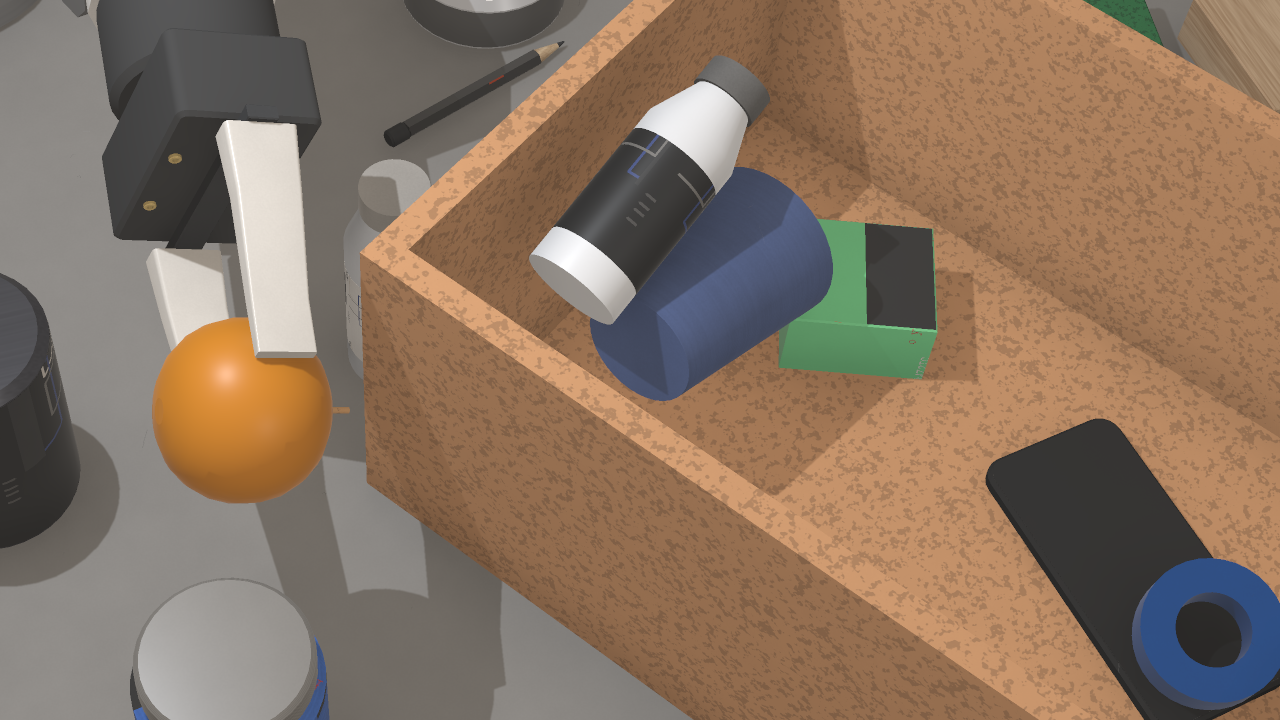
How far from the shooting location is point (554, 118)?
35.35 inches

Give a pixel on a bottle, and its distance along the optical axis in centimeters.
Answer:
[650,192], 90.0 centimeters

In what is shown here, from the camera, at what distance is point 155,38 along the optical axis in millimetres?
848

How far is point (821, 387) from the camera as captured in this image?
103.4 centimetres

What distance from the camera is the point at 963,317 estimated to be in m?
1.063

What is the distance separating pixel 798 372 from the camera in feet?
3.403

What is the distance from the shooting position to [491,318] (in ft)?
2.743

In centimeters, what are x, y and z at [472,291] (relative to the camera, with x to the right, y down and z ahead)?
(-6.9, -2.8, 92.9)

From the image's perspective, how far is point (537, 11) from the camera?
1123mm

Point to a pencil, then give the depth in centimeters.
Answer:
(467, 95), 110.7 centimeters

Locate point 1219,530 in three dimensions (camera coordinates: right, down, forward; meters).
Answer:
(0.261, 0.077, 1.009)

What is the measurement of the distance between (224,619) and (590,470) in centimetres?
14.7

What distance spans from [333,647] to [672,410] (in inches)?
7.49

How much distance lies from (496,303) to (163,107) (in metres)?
0.189

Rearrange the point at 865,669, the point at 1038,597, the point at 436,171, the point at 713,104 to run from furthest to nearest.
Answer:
1. the point at 436,171
2. the point at 1038,597
3. the point at 713,104
4. the point at 865,669

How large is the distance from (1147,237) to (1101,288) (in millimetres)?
49

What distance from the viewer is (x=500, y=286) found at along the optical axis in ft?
3.124

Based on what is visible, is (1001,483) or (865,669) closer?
(865,669)

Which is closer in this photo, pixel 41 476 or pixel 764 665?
pixel 764 665
